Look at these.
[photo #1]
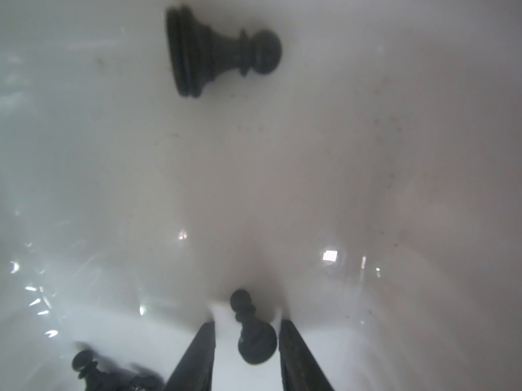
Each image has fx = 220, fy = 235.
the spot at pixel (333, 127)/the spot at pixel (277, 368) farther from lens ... spot at pixel (277, 368)
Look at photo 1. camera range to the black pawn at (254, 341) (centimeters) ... 8.2
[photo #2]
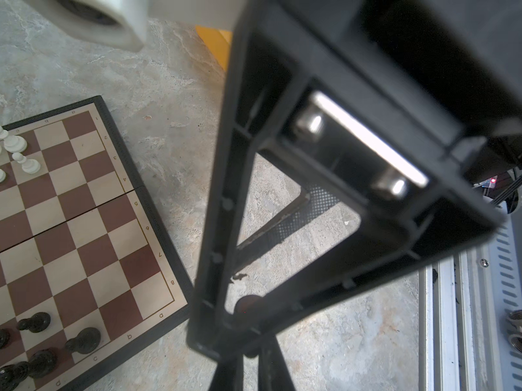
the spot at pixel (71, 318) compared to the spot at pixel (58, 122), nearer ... spot at pixel (71, 318)
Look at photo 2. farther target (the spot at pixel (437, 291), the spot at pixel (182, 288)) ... spot at pixel (437, 291)
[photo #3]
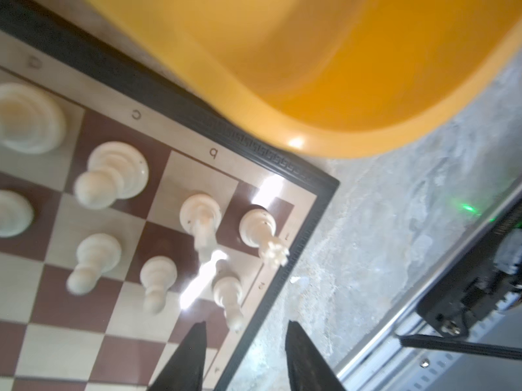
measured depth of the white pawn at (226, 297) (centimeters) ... 10.7
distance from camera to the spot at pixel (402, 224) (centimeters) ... 16.4
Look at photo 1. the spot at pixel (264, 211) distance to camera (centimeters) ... 7.3
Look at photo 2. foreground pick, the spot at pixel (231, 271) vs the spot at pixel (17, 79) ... spot at pixel (231, 271)
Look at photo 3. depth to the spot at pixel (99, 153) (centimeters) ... 7.5
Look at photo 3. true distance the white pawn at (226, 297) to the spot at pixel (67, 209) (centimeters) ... 7.8
